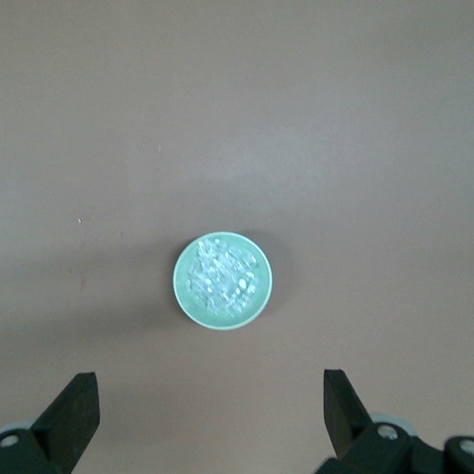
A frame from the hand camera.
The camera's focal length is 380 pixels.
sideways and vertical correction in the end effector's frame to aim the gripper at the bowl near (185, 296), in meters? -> left 0.058 meters, then down 0.066 meters
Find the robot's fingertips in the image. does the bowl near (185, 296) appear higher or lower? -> higher
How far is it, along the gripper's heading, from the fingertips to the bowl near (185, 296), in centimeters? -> 37.4 centimeters
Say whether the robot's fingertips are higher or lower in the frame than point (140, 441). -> higher
